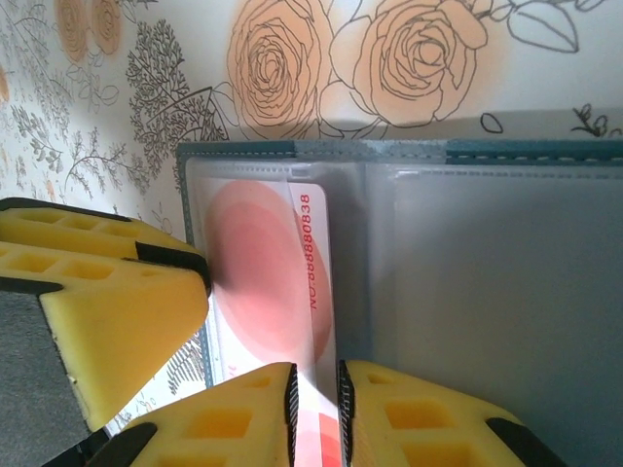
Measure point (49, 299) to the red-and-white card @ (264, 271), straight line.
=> Approx. 47 millimeters.
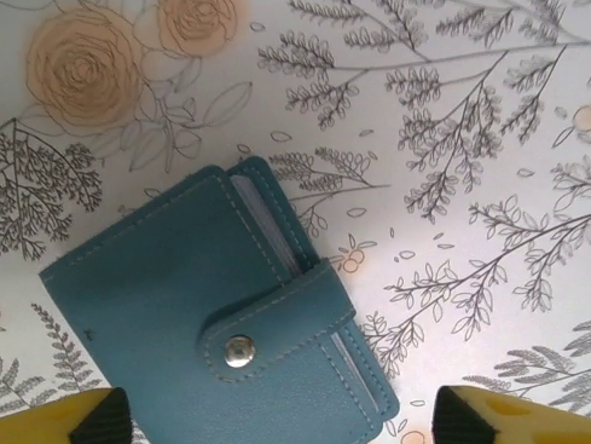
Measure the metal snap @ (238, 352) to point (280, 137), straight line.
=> Approx. 72 millimeters.
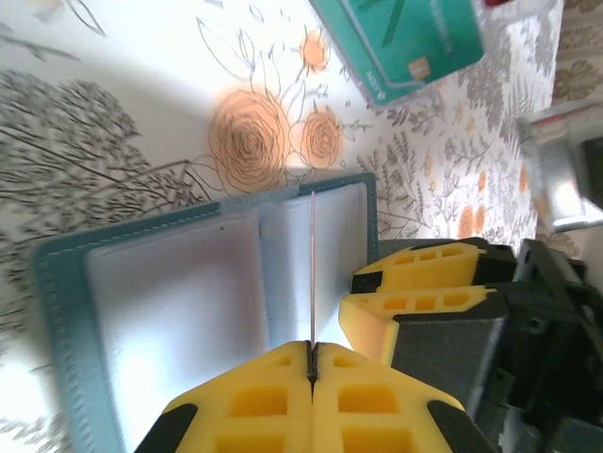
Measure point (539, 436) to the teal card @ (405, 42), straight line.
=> Approx. 166 millimeters.
